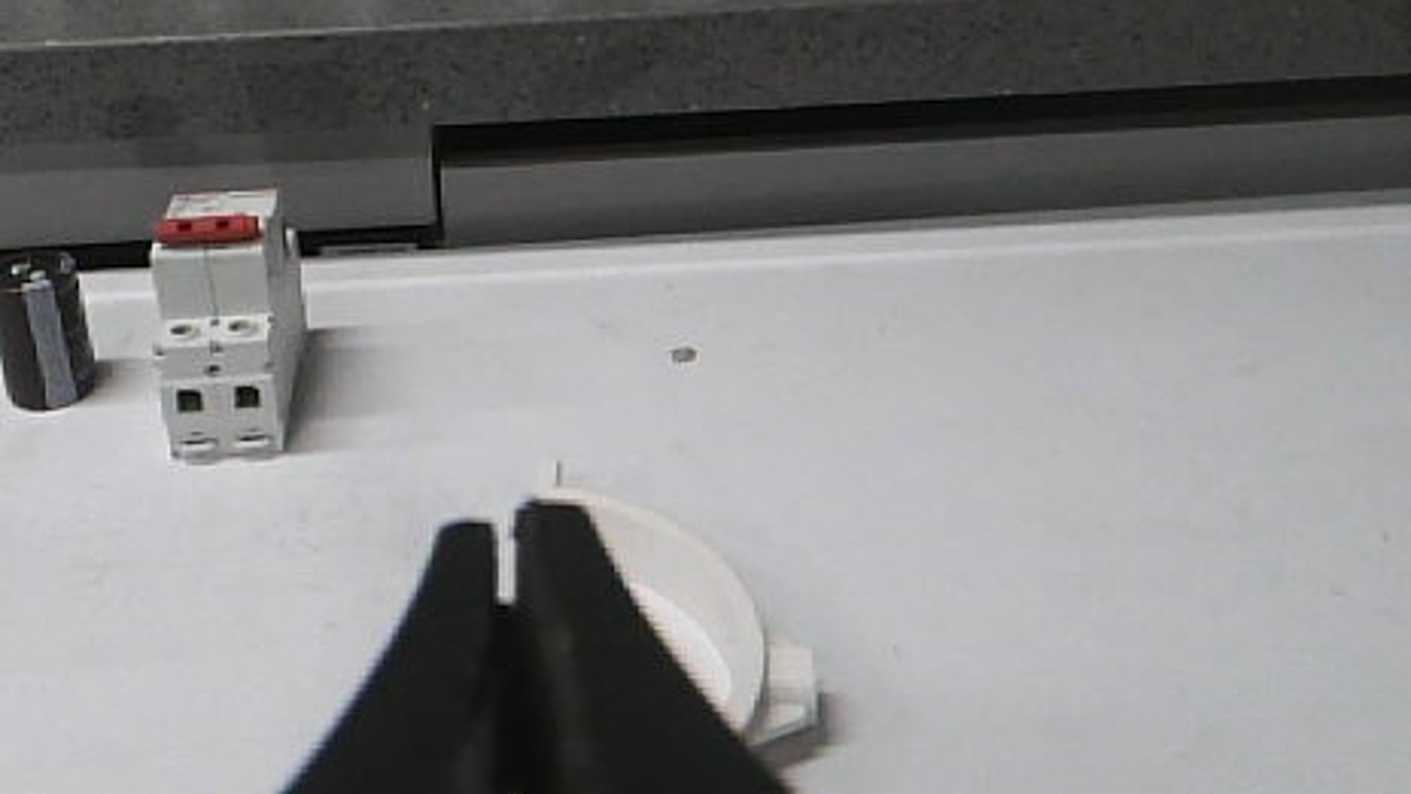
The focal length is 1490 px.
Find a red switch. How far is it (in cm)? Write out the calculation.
Location: (226, 320)
Edges: (225, 193), (233, 454)
Span in the image = √((233 − 225)² + (454 − 193)²) = 261 px
True span ≈ 8.1 cm
Depth = focal length × true span / span in the image = 1490 × 8.1 / 261 = 46.2 cm
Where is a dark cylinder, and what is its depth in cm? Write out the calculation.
Location: (34, 333)
Edges: (24, 257), (55, 410)
Span in the image = √((55 − 24)² + (410 − 257)²) = 156 px
True span ≈ 5.1 cm
Depth = focal length × true span / span in the image = 1490 × 5.1 / 156 = 48.7 cm
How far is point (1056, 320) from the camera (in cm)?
50.9
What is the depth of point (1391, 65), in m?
0.54
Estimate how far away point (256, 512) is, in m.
0.44
